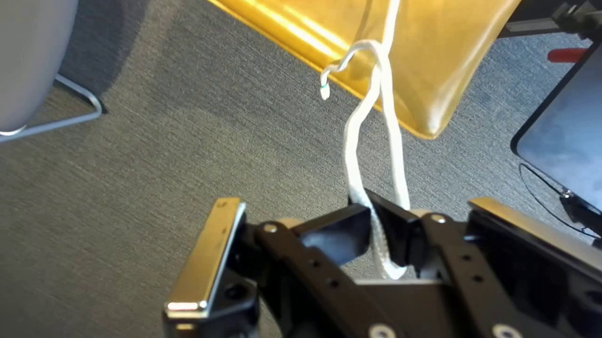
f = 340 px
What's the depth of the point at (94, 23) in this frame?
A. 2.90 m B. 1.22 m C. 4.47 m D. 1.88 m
B
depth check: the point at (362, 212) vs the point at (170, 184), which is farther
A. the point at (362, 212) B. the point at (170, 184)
B
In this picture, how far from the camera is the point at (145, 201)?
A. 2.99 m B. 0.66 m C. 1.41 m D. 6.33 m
C
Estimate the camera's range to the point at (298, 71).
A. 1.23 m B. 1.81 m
A
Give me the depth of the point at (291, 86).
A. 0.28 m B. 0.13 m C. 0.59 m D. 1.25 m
D
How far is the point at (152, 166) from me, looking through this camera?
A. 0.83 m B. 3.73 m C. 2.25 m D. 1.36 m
D
